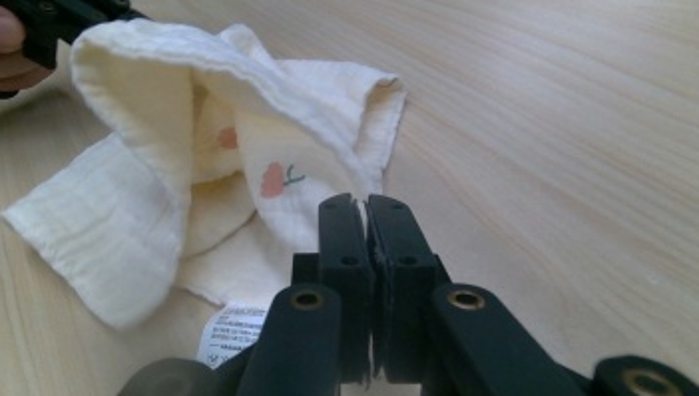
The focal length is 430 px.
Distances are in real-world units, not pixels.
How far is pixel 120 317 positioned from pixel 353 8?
23.7 cm

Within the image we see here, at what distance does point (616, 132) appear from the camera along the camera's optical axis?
0.188 m

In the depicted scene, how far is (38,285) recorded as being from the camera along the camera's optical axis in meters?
0.184

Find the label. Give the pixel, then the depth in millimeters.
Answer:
(232, 329), 140 millimeters

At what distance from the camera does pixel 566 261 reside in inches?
6.07

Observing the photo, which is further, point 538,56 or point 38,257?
point 538,56

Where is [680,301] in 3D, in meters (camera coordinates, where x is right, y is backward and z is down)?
(0.103, -0.140, 0.032)

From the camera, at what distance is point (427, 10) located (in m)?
0.276

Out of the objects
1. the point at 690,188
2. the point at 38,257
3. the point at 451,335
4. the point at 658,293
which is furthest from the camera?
the point at 38,257

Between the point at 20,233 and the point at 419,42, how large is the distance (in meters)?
0.230

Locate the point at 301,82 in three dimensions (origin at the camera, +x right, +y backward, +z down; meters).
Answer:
(-0.026, -0.232, -0.062)

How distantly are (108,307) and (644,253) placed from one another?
19.8 centimetres

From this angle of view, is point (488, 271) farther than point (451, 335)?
Yes

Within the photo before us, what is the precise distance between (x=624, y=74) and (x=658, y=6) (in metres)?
0.061

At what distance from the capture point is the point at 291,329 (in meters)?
0.062

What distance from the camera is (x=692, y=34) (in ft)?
0.717

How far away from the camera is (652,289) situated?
0.144 metres

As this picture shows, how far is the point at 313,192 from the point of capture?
169 mm
